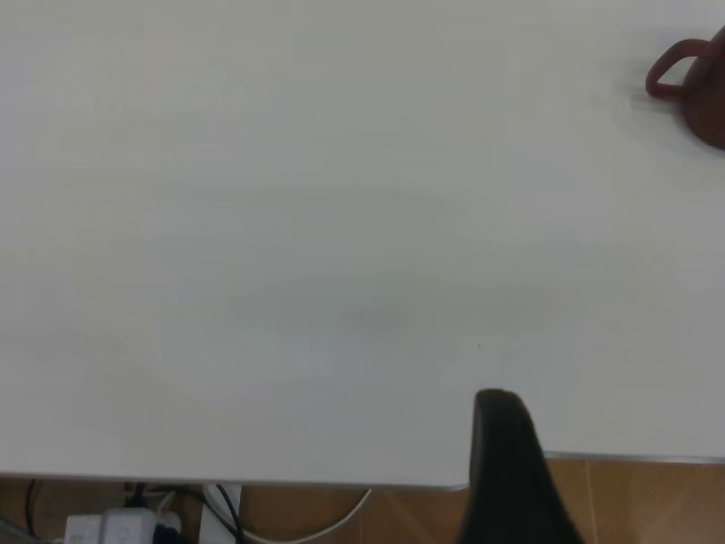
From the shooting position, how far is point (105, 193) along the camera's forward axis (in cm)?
53.9

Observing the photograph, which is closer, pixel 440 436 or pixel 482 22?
pixel 440 436

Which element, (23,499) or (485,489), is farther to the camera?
(23,499)

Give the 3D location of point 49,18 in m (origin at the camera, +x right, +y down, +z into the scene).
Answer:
(-0.279, -0.228, 0.608)

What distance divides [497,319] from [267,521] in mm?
1230

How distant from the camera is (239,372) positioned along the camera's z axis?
48.5 centimetres

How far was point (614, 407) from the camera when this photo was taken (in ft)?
1.598

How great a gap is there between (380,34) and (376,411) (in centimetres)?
34.0

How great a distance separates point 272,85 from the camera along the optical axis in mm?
590

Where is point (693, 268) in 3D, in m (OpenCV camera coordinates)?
(0.247, -0.009, 0.536)

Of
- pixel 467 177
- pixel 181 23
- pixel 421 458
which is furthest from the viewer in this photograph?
pixel 181 23

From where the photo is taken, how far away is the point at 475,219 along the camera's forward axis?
545 mm

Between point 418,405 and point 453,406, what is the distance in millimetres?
24

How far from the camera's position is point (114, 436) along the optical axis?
18.21 inches

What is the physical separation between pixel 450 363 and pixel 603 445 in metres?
0.116

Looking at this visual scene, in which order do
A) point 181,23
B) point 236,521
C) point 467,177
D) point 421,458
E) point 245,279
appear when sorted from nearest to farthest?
point 421,458, point 245,279, point 467,177, point 181,23, point 236,521

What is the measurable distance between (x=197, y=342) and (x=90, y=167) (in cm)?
17.4

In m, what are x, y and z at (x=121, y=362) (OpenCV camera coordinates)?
(-0.172, 0.057, 0.484)

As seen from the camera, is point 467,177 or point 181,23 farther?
point 181,23

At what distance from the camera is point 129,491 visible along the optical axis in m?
1.686

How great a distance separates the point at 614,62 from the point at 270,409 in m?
0.424

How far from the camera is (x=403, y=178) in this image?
558 millimetres

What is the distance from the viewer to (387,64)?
606 mm
